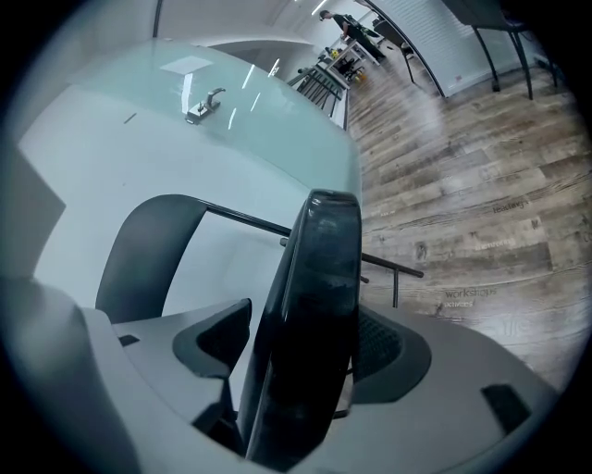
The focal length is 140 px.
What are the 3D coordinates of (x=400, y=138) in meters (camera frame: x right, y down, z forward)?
(0.758, -0.695, 0.759)

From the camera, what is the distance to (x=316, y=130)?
32.63 inches

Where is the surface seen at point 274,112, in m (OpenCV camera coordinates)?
(-0.129, -0.699, 0.652)

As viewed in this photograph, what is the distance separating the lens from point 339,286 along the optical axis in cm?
9.6

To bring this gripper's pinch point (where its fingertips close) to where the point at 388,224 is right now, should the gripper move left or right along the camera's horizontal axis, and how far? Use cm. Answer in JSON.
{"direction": "right", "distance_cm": 49.7}

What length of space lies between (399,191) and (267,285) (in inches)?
33.48

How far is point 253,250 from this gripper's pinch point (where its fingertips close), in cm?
49.2

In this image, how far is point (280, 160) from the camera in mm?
599

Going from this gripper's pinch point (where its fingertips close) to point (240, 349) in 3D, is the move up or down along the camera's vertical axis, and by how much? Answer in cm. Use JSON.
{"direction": "down", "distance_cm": 3.9}

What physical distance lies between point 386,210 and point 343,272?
2.599 ft

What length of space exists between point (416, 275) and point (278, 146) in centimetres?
84.4

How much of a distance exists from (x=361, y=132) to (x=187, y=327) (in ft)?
5.898

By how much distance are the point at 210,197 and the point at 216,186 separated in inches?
2.29

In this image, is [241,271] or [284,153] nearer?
[241,271]

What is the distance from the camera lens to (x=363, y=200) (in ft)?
2.917

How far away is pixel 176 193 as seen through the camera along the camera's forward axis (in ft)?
1.433

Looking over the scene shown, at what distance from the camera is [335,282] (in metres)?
0.097

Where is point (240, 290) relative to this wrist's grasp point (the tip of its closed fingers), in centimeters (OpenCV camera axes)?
(-21.1, 16.7, 40.0)

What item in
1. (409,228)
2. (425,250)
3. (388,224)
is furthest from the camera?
(388,224)

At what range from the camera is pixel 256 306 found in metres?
0.526

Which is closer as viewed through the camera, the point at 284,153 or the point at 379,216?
the point at 284,153

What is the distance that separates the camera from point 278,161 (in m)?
0.593

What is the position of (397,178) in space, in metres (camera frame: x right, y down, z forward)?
(0.611, -0.339, 0.711)

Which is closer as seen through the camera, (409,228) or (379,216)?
(409,228)

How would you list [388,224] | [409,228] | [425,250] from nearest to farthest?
1. [425,250]
2. [409,228]
3. [388,224]

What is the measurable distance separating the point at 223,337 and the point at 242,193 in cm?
60.6

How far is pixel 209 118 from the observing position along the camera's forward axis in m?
0.429
